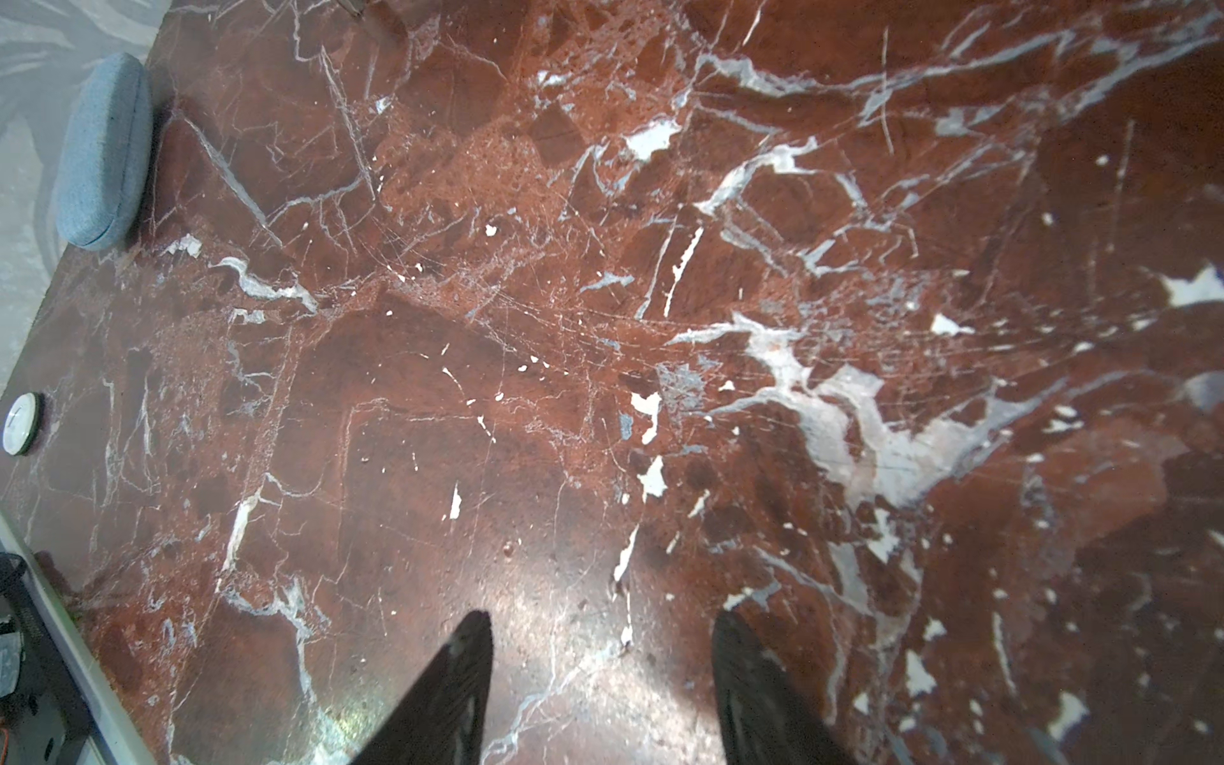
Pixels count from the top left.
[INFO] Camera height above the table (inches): 5.7
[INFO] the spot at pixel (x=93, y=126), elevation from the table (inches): 1.4
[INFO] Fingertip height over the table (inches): 2.0
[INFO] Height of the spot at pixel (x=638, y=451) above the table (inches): 0.0
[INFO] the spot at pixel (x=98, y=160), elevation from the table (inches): 1.2
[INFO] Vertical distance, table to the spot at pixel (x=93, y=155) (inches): 1.3
